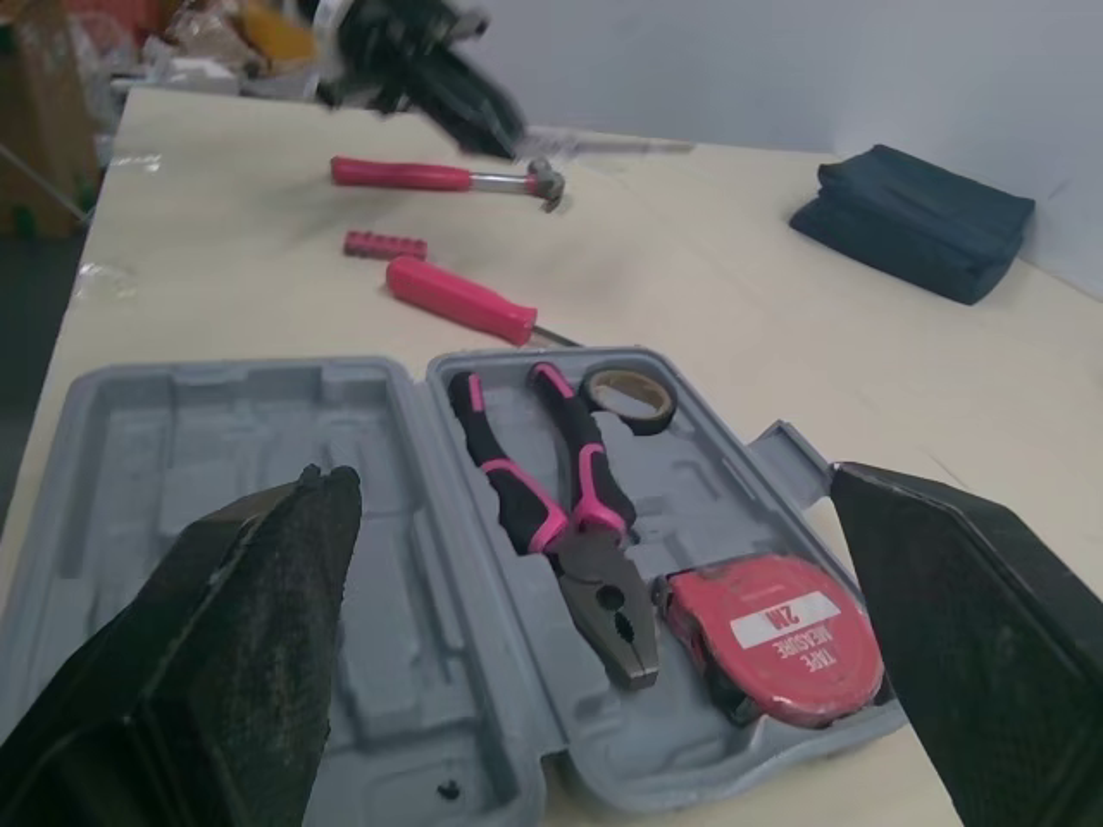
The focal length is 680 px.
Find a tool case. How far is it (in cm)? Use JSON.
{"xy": [469, 679], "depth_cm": 18.7}
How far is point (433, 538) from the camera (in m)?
0.220
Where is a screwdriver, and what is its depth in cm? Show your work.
Location: (426, 285)
Endpoints: (474, 327), (489, 289)
Apparent size = √((489 − 474)² + (327 − 289)²) = 41 px
Actual size ≈ 2.2 cm
Distance from the camera = focal length × actual size / apparent size = 680 × 2.2 / 41 = 36.5 cm
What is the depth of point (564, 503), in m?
0.251
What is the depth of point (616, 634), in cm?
20.7
